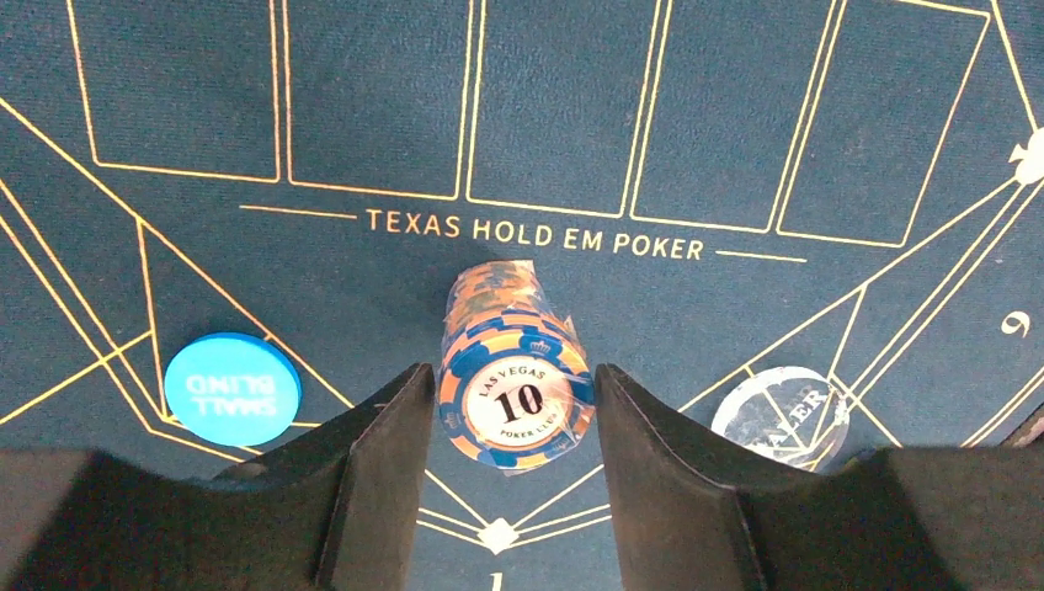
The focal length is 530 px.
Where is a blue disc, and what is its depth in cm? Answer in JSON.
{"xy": [229, 381], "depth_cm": 20.7}
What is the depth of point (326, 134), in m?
0.183
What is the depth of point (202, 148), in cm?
18.0
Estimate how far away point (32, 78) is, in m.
0.167
